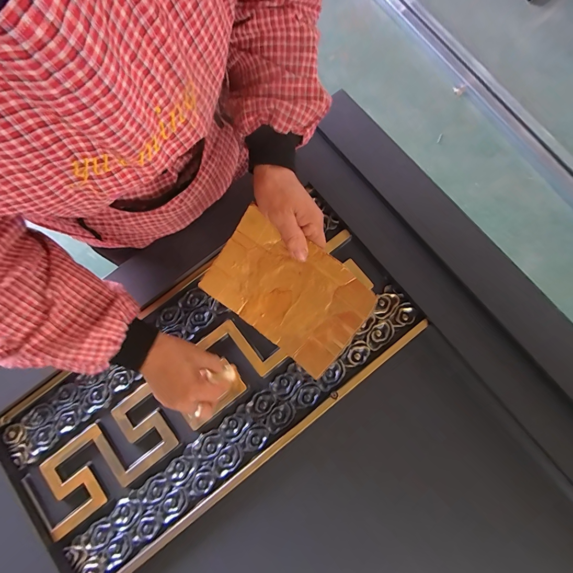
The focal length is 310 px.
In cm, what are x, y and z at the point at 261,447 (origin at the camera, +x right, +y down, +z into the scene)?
(-3.3, 21.5, 41.4)

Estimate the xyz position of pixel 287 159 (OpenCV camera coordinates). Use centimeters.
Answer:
(0.1, -13.3, 32.6)

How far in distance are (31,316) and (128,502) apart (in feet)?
0.933

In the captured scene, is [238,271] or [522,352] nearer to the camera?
[238,271]

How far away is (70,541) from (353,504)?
1.390ft

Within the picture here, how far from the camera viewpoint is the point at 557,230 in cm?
123.4

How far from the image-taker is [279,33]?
282 mm

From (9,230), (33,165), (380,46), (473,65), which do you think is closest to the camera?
(33,165)

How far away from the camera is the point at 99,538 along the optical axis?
0.398m

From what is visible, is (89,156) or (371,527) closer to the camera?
(89,156)

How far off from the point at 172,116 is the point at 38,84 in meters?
0.095

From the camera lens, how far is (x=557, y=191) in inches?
47.70

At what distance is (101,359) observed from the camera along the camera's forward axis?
0.307 m

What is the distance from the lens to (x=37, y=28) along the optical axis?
0.130 m

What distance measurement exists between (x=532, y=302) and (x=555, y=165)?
1137mm

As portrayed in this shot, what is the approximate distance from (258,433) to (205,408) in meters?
0.090

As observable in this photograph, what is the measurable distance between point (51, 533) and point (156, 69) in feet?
1.773

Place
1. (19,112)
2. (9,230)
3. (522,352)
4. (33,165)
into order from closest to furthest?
(19,112) < (33,165) < (9,230) < (522,352)

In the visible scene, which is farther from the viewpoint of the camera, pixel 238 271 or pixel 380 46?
pixel 380 46

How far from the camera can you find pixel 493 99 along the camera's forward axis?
121.0 cm

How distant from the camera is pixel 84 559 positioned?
0.396m

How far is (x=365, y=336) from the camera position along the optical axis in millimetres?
436

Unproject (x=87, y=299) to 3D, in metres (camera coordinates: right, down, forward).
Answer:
(-0.203, 0.013, 0.318)
